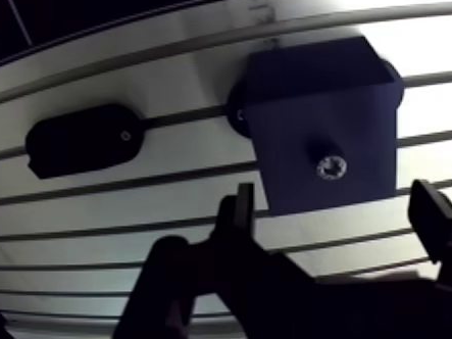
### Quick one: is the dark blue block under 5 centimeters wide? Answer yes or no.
no

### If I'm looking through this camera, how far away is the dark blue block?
18.6 centimeters, roughly.

